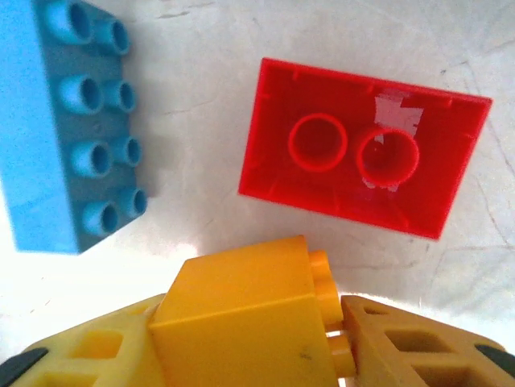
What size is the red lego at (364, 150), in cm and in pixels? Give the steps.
Real size: about 4.7 cm
Edge pixels: (250, 130), (465, 169)
Size in the image = sqrt((465 - 250)^2 + (169 - 130)^2) = 219 px
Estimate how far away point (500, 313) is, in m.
0.097
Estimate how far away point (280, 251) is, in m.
0.092
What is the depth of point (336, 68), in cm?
8.7
